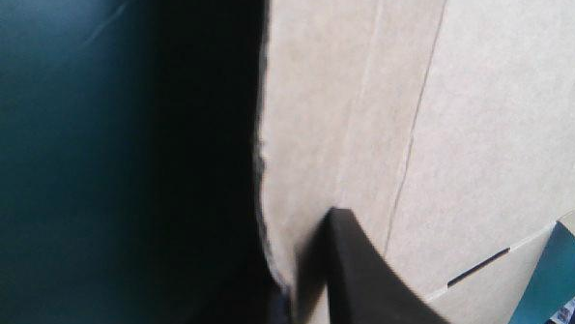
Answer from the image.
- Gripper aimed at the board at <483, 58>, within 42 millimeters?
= no
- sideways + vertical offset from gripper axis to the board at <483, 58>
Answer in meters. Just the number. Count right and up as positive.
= [0.057, 0.036]
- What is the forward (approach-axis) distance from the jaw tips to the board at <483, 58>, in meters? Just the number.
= 0.053
